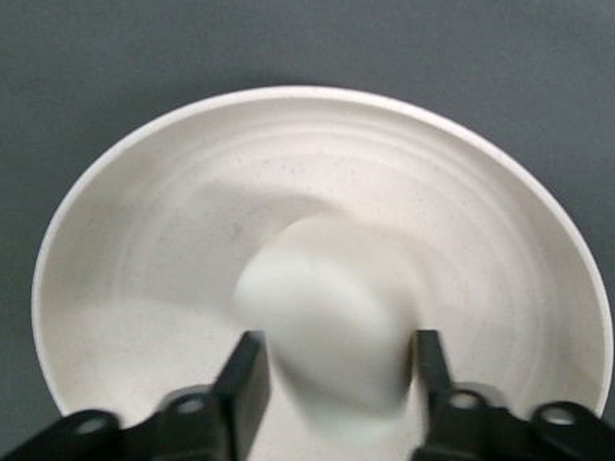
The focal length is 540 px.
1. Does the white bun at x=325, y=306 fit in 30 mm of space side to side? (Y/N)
N
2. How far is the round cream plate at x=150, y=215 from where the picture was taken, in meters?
approximately 0.181 m
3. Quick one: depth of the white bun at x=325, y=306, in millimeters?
approximately 166 mm
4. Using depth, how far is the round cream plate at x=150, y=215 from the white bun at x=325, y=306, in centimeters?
approximately 6.9 cm
